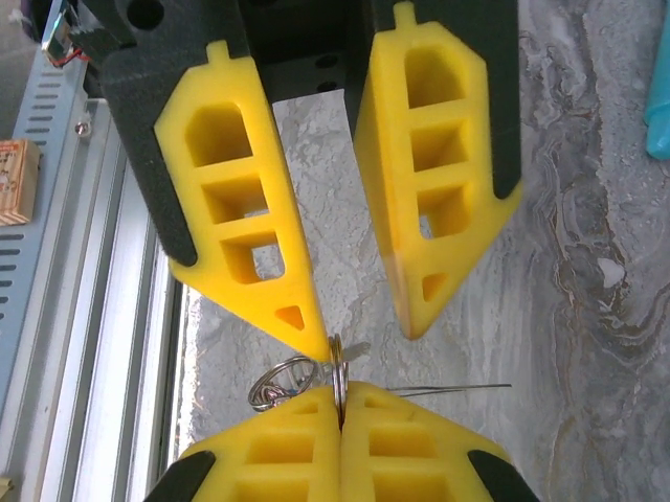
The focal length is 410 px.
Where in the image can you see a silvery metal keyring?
(338, 361)

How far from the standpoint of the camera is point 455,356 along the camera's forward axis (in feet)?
0.851

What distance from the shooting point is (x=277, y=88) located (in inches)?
4.64

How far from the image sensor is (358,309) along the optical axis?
0.878 feet

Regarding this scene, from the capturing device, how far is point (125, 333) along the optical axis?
0.258 meters

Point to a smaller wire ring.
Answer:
(280, 378)

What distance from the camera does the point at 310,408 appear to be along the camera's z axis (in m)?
0.081

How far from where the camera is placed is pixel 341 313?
26.6cm

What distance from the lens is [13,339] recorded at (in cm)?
25.3

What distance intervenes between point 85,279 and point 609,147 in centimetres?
39.8

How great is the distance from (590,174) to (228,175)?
0.322 m

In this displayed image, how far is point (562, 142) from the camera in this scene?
320mm

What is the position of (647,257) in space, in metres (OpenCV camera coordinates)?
(0.221, 0.005, 0.287)

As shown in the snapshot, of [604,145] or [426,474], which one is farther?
[604,145]

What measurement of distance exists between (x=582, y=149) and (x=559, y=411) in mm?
200

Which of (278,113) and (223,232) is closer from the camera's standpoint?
(223,232)

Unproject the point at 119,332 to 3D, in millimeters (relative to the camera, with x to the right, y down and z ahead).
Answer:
(-137, 51, 258)

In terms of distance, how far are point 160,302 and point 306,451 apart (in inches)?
8.77

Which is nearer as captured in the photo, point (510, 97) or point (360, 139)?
point (510, 97)
